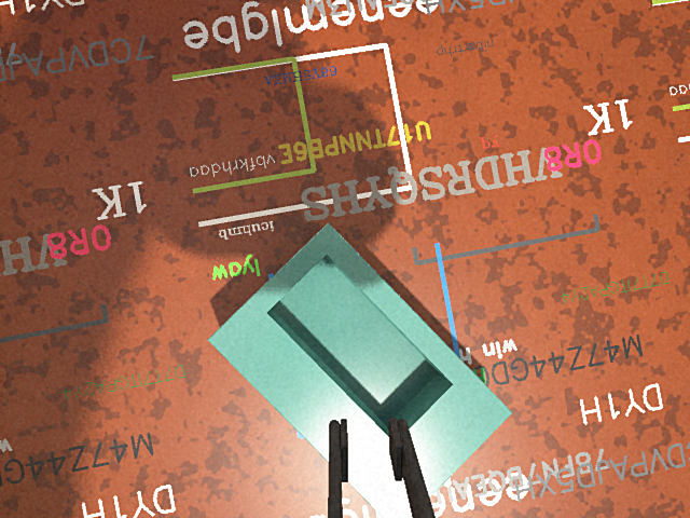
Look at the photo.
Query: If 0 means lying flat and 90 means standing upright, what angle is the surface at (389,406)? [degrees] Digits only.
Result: 0
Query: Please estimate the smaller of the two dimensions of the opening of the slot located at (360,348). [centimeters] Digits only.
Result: 3.9
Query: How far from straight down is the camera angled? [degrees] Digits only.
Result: 4
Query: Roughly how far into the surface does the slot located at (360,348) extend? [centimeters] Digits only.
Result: 2.9
